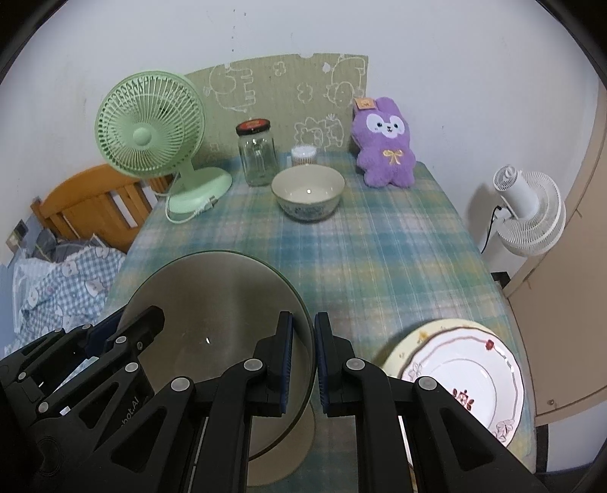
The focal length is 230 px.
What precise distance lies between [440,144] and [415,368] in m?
0.607

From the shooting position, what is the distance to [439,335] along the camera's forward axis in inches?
8.45

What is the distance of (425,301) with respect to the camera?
0.298 m

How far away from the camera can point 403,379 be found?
19.3 cm

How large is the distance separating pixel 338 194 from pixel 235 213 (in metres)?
0.213

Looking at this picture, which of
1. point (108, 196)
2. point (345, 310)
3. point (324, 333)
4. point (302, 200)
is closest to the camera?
point (324, 333)

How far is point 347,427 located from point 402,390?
0.653ft

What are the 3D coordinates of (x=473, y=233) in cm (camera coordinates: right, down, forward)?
(71.1, -11.1, 77.7)

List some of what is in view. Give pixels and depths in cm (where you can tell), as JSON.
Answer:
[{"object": "flowered plate", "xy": [466, 375], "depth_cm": 19.8}, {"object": "white fan", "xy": [527, 212]}, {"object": "table", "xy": [379, 258], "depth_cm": 35.3}]

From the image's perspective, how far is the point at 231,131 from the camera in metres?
0.516

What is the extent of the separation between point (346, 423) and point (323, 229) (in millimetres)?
302

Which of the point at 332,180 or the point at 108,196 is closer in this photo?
the point at 332,180

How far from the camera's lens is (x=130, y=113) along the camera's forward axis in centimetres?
23.5

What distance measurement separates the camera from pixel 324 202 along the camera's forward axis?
34.1 centimetres

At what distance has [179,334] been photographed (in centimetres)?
14.6

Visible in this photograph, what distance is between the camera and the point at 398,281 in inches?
12.77

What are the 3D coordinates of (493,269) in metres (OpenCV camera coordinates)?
(1.086, 0.057, 0.996)

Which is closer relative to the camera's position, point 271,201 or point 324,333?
point 324,333
